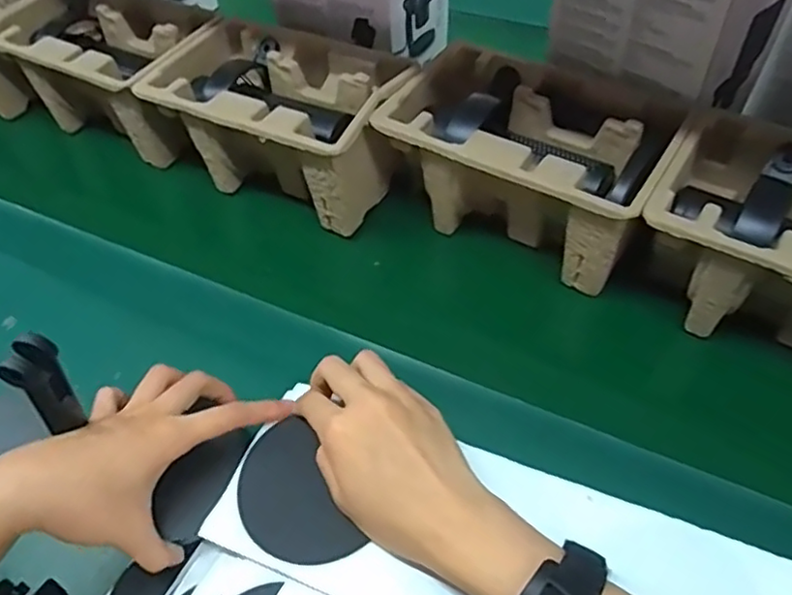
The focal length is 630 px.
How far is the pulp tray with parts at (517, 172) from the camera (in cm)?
54.6
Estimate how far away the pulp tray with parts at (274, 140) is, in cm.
59.8
